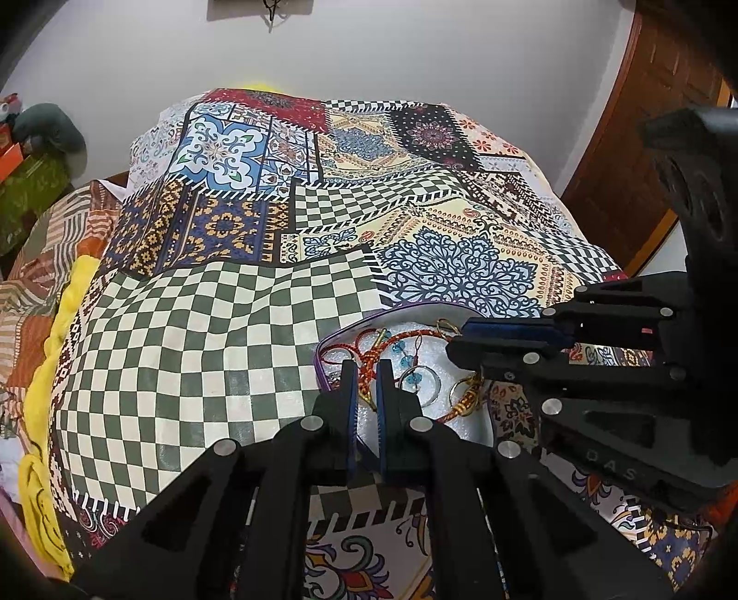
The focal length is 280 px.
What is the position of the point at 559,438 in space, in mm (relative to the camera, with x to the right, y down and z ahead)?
(60, 45, 67)

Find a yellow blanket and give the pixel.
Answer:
(46, 379)

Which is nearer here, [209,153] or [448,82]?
[209,153]

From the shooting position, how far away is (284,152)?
1.131 ft

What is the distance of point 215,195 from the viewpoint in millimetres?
276

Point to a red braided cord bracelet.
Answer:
(367, 365)

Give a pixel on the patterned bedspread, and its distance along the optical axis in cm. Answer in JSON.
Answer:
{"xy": [231, 323], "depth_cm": 17.1}

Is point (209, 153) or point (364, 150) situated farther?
point (364, 150)

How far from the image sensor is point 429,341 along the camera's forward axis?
15.2cm

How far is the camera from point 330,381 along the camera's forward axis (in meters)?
0.132

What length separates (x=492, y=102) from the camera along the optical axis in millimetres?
1156

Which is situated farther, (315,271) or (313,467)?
(315,271)

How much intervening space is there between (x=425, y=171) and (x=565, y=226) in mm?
290

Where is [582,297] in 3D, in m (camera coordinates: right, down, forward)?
(0.112, 0.000, 0.118)

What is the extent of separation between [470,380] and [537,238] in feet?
0.738

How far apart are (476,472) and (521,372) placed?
0.052m

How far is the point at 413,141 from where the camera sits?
513 mm

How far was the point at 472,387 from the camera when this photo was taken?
136 mm

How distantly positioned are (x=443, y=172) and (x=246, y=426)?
1.147 feet

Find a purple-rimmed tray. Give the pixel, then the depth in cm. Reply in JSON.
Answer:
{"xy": [325, 340], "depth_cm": 14.6}

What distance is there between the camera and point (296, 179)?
13.20 inches

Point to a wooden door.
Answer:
[621, 154]
